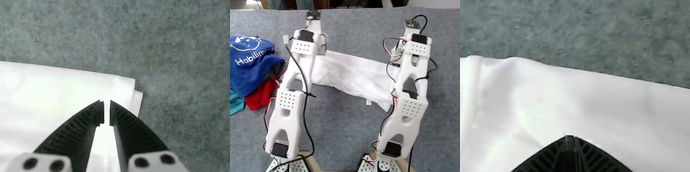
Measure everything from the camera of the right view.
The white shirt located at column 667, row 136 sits 16.5 cm from the camera.
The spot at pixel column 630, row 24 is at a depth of 16.4 cm.
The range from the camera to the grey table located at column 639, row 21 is 16.4 cm.
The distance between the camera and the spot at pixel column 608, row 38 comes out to 16.4 cm.
